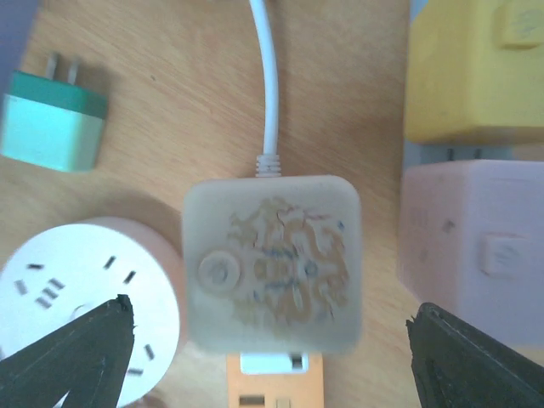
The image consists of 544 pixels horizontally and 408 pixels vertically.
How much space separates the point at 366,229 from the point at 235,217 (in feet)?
0.361

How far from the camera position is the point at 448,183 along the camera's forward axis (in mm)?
113

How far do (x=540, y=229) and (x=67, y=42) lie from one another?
24.1 centimetres

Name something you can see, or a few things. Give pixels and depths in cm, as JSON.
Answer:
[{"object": "orange power strip", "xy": [274, 387], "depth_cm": 16.7}, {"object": "beige cube", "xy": [272, 264], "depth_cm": 10.2}]

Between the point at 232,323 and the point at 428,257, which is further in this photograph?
the point at 428,257

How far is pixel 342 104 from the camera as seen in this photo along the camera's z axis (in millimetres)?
186

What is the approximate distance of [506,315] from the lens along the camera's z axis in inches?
4.11

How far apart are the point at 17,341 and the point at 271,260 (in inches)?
6.34

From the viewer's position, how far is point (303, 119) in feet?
0.617

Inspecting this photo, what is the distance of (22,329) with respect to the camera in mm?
173

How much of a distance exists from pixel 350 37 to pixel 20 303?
227mm

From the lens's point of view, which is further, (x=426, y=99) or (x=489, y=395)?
(x=426, y=99)

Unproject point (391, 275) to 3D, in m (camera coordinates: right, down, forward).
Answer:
(0.070, 0.043, 0.191)

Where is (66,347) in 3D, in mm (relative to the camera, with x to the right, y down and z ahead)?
(-42, 30, 68)

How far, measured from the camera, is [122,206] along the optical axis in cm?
19.6

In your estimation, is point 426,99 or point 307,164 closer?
point 426,99

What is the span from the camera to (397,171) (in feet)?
0.615

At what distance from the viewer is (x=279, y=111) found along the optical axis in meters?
0.188
